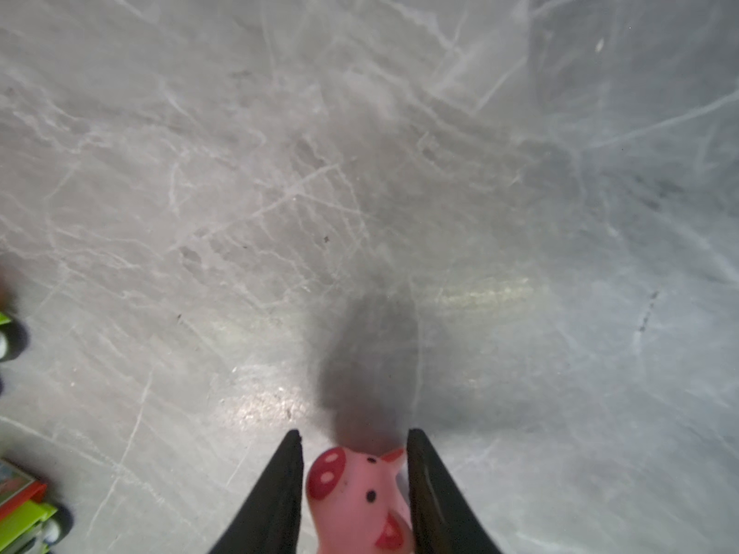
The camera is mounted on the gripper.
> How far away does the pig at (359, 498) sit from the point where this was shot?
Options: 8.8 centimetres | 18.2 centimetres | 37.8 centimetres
8.8 centimetres
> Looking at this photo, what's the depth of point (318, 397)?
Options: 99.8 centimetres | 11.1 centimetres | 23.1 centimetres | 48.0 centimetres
11.1 centimetres
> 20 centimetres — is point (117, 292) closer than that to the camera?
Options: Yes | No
Yes
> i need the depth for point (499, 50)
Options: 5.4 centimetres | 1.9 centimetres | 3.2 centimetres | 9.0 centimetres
9.0 centimetres
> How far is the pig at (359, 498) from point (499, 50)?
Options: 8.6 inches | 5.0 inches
5.0 inches
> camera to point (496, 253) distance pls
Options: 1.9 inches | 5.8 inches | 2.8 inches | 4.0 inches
4.0 inches
